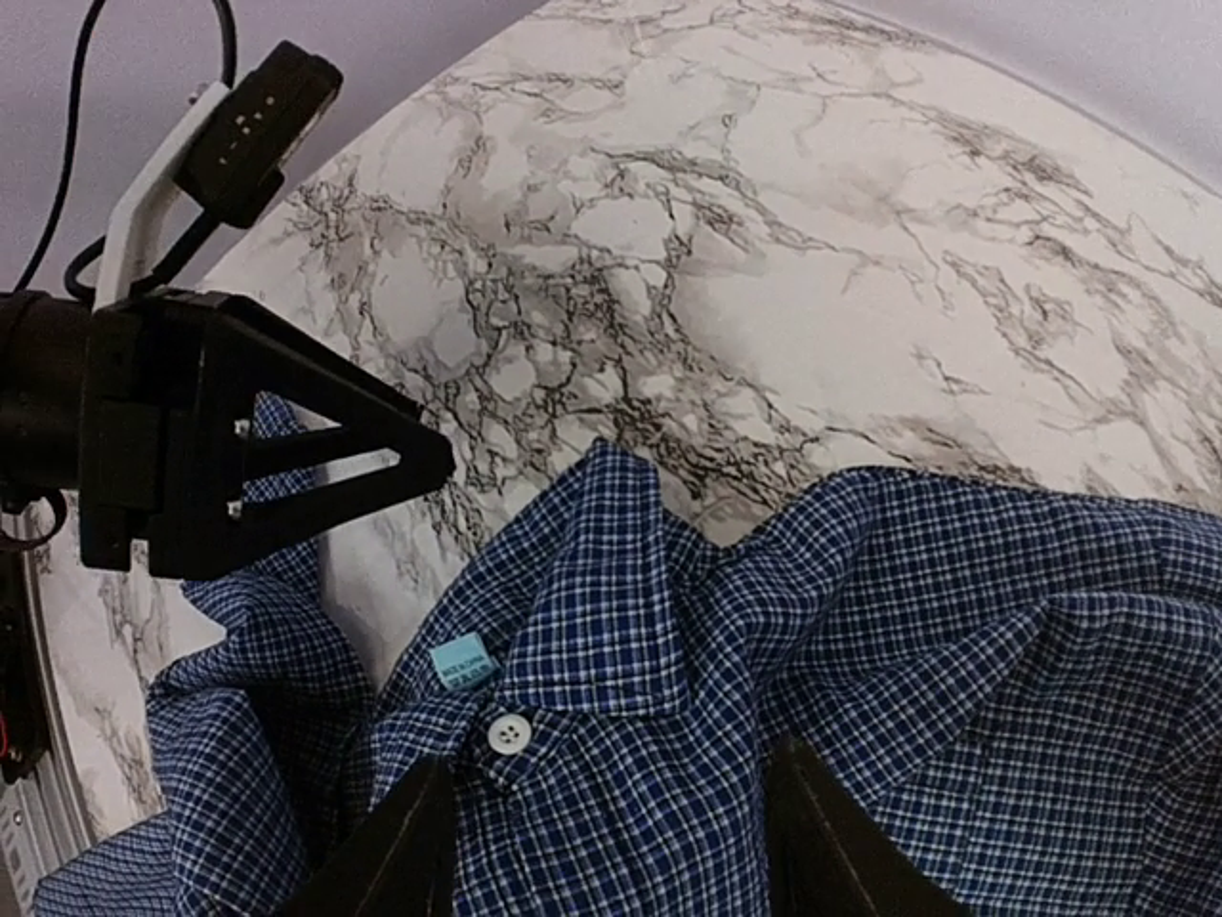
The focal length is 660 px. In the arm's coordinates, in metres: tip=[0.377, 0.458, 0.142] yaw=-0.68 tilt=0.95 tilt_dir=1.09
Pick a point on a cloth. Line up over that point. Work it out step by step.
Cloth: at (995, 658)
Where the gripper would land: (673, 777)
Error right in the picture: about 0.093 m
Error up in the picture: about 0.023 m
Picture right, in the arm's axes = (cos(yaw), sin(yaw)) = (cos(-0.68), sin(-0.68)) = (0.778, -0.629)
Picture up, in the arm's axes = (-sin(yaw), cos(yaw)) = (0.629, 0.778)
Move = error right * picture right + error up * picture up = 0.093 * (0.778, -0.629) + 0.023 * (0.629, 0.778) = (0.087, -0.041) m
New position = tip + move = (0.377, 0.458) + (0.087, -0.041) = (0.464, 0.417) m
Length of the move = sqrt(0.087^2 + (-0.041)^2) = 0.096 m
Lined up already (within 0.02 m)? 0.096 >= 0.02, so no
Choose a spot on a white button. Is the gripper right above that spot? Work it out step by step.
White button: at (510, 734)
Where the gripper would land: (673, 777)
Error right in the picture: about -0.047 m
Error up in the picture: about 0.013 m
Picture right, in the arm's axes = (cos(yaw), sin(yaw)) = (cos(-0.68), sin(-0.68)) = (0.778, -0.629)
Picture up, in the arm's axes = (-sin(yaw), cos(yaw)) = (0.629, 0.778)
Move = error right * picture right + error up * picture up = -0.047 * (0.778, -0.629) + 0.013 * (0.629, 0.778) = (-0.028, 0.040) m
New position = tip + move = (0.377, 0.458) + (-0.028, 0.040) = (0.349, 0.498) m
Length of the move = sqrt((-0.028)^2 + 0.040^2) = 0.049 m
Lined up (within 0.02 m)? 0.049 >= 0.02, so no
